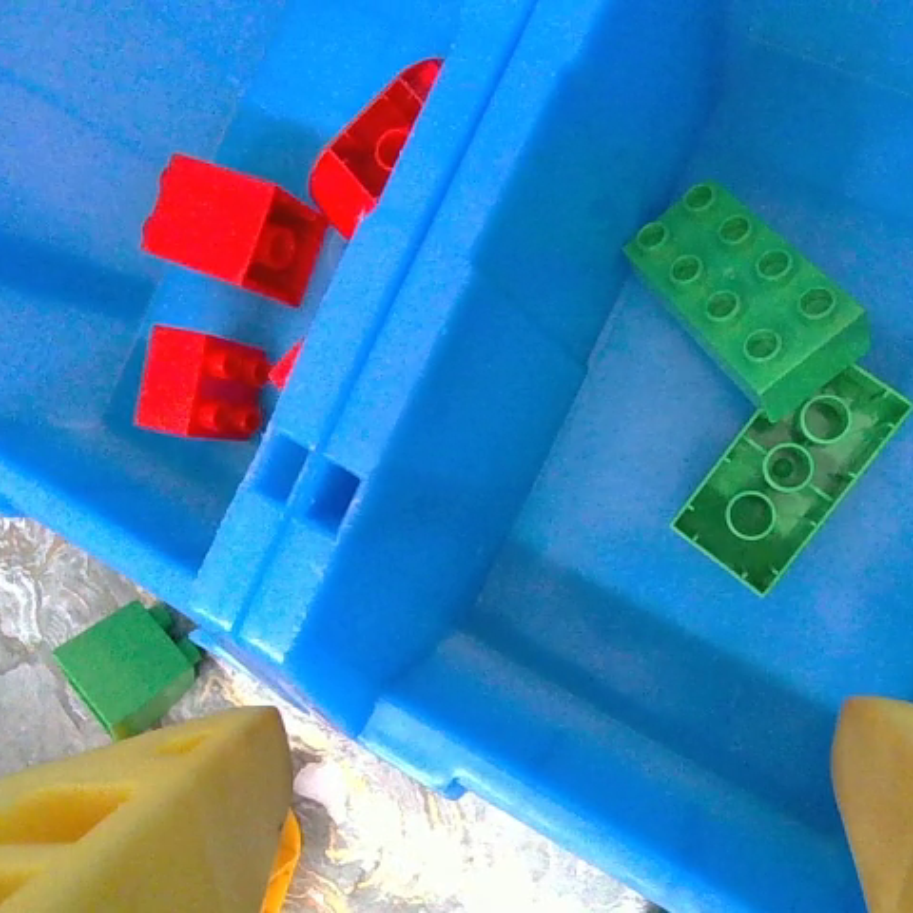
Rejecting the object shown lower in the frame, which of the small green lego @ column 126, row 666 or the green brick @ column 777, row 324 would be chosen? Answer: the green brick
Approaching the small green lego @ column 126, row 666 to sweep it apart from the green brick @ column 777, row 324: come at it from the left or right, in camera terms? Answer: right
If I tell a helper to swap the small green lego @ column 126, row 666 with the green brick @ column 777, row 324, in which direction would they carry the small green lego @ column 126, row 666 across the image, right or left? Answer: right
